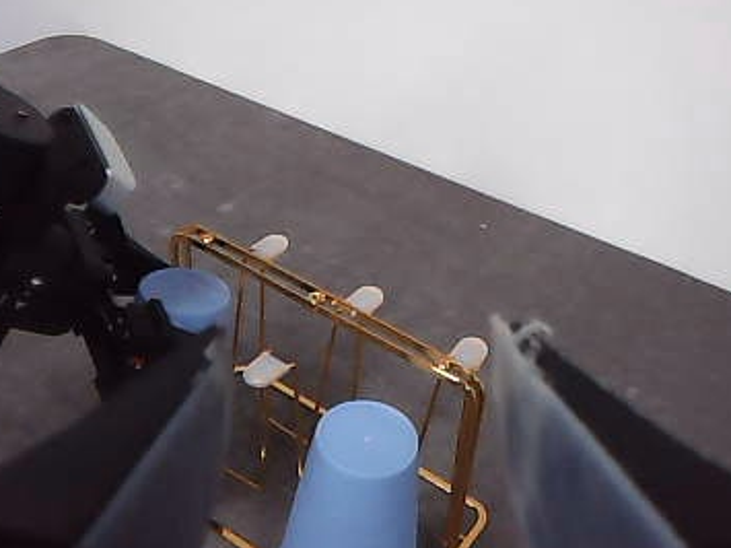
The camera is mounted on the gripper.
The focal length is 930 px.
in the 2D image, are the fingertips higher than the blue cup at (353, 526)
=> yes
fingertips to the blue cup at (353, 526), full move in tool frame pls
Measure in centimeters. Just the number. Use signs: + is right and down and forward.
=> [-1.4, 27.6, 26.7]
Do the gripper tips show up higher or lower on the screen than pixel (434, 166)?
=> lower
